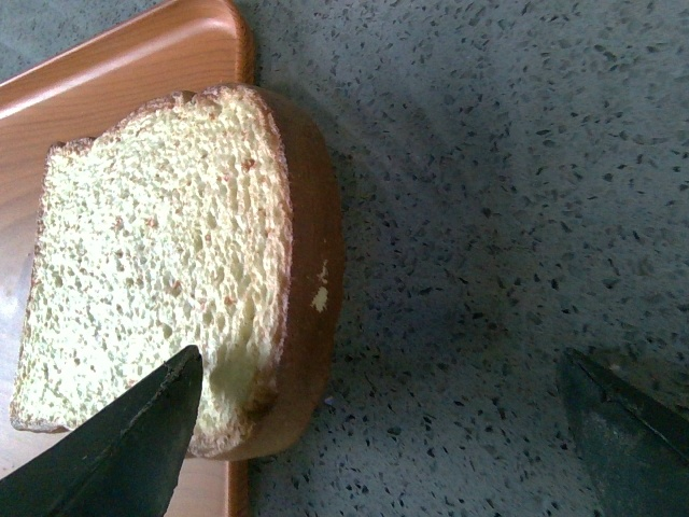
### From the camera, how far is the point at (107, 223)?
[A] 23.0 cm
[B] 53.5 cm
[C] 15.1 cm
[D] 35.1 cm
[C]

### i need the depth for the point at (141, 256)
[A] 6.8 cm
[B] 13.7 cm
[B]

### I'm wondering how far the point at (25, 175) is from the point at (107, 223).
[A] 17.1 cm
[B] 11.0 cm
[B]

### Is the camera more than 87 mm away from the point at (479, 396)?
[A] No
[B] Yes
[B]

